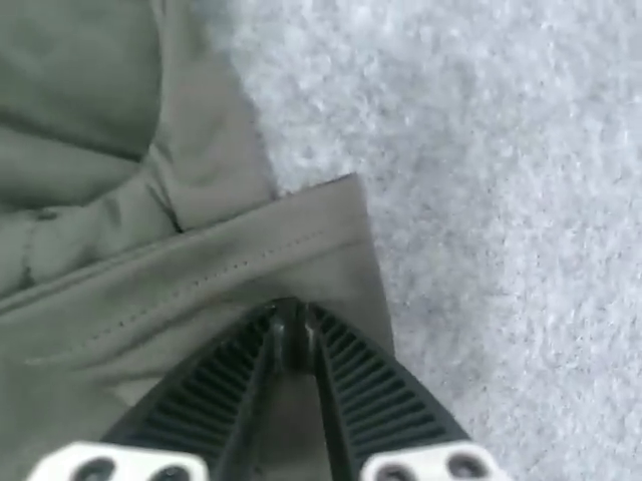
Comparing how far the point at 470,402 and the point at 287,38 are from the camera, the nearer is the point at 287,38.
The point at 613,344 is at a depth of 7.3 in.
From the lens, the point at 604,272 is about 7.0 in away.
The point at 26,395 lies at roughly 4.5 in from the camera.
Seen from the camera, the point at 295,269 lies at a depth of 5.0 in.
In camera coordinates, the point at 125,279 has a depth of 4.5 in.
Straight-line distance, the point at 295,269 to the point at 26,395: 2.9 in.
